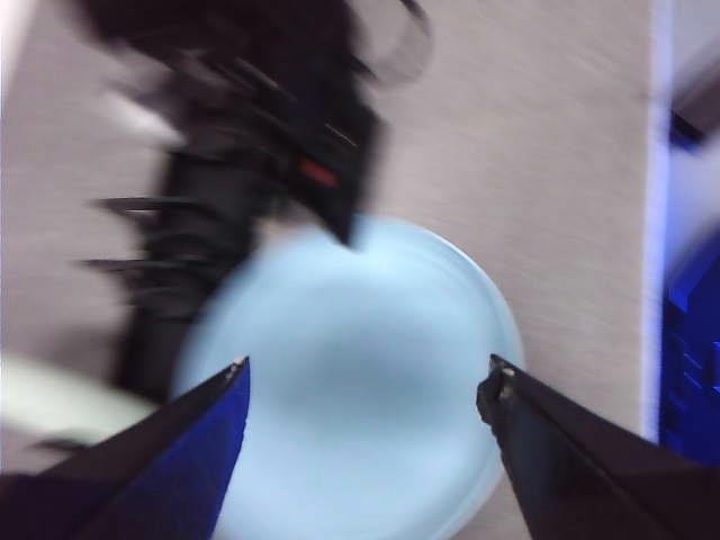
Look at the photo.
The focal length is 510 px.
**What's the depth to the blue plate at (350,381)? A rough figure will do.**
Around 329 mm

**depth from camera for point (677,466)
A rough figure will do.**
Around 77 mm

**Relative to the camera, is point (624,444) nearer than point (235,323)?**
Yes

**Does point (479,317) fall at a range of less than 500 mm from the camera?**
Yes

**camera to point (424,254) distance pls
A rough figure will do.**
Around 351 mm

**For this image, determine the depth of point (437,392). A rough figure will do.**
Around 316 mm

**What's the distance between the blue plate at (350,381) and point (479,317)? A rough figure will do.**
Around 93 mm

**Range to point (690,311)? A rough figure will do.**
Around 831 mm

